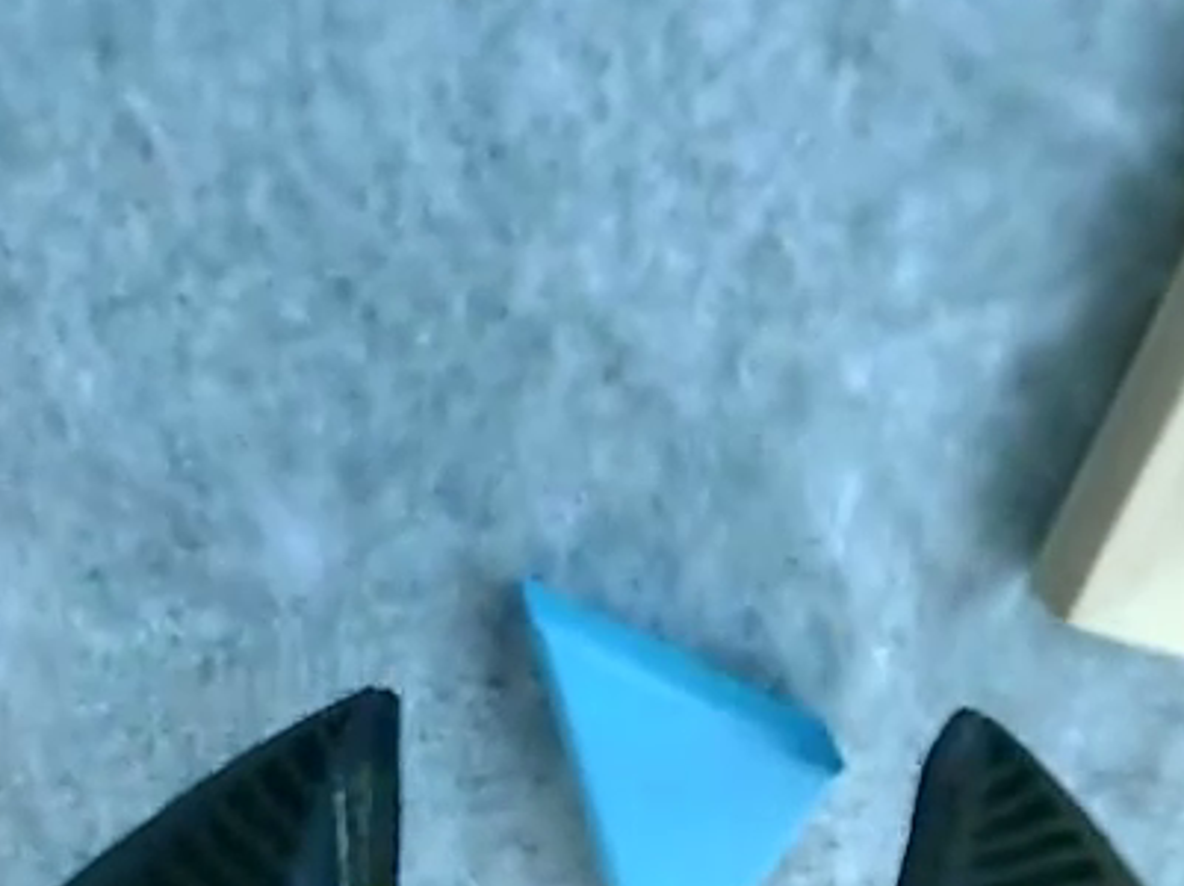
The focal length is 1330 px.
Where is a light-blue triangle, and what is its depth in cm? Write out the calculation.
Position in the image: (707, 775)
Opposite edges: (585, 801), (825, 728)
Apparent span = sqrt((825 - 585)^2 + (801 - 728)^2) = 251 px
Real span ≈ 2.4 cm
Depth = focal length * real span / apparent span = 1330 * 2.4 / 251 = 12.7 cm
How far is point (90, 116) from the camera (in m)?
0.107
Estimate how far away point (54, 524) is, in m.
0.121
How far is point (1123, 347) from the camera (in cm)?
11.3
